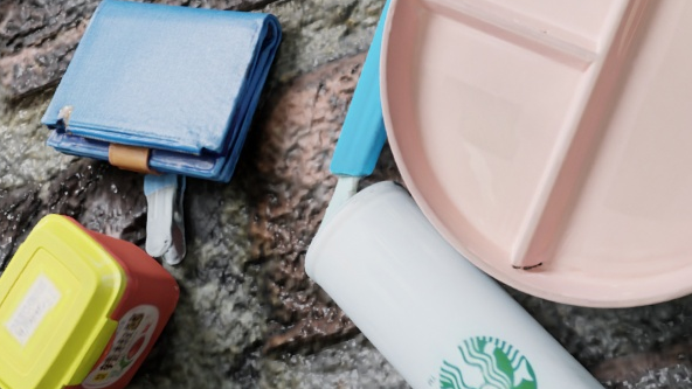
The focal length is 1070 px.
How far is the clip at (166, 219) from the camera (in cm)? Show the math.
Edge pixels: (164, 173), (164, 265)
Real size: about 5.4 cm
Size in pixels = 265 - 173 = 92 px
Depth = focal length * real size / size in pixels = 1070 * 5.4 / 92 = 62.8 cm
